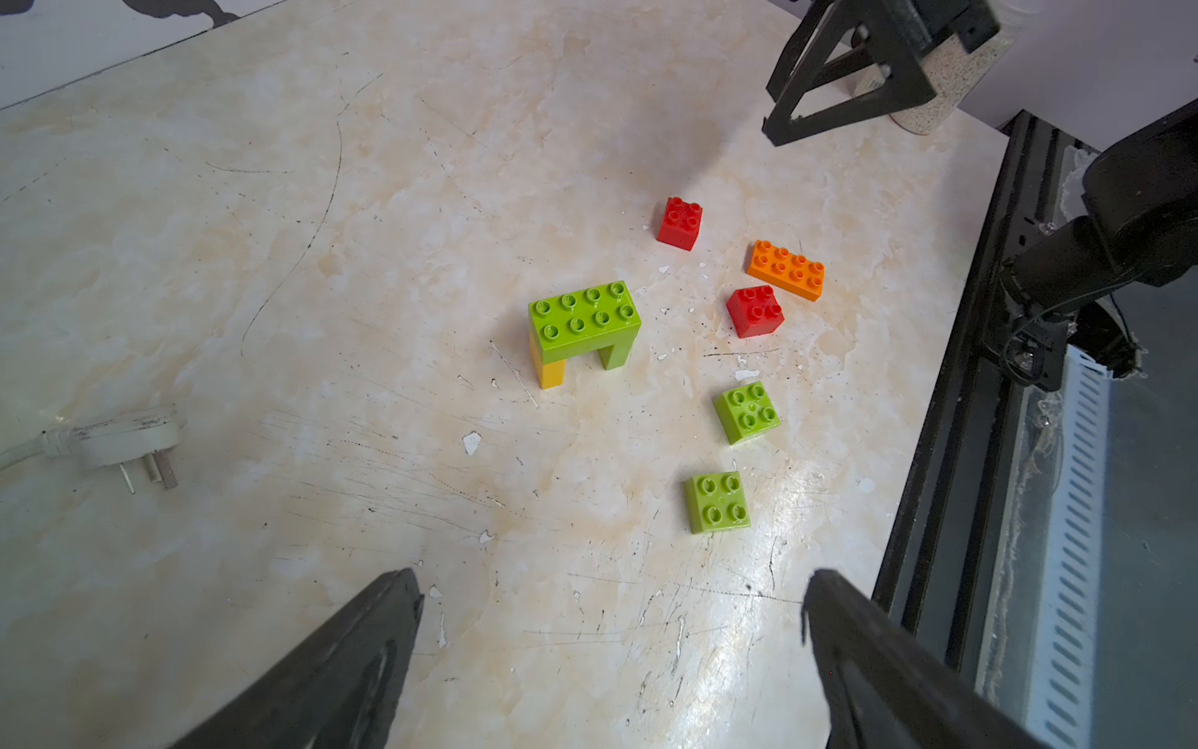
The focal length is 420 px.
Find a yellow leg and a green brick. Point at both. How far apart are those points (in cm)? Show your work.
Yellow leg: pixel (551, 372), depth ~ 27.3 cm
Green brick: pixel (717, 505), depth ~ 25.6 cm
Offset in the image plane ~ 12.9 cm
Depth offset = 27.3 - 25.6 = 1.7 cm
Straight-line distance = sqrt(offset in the image plane**2 + depth offset**2) = sqrt(12.9**2 + 1.7**2) = 13.0 cm
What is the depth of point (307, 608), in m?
0.221
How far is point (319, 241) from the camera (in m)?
0.314
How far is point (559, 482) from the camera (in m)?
0.267
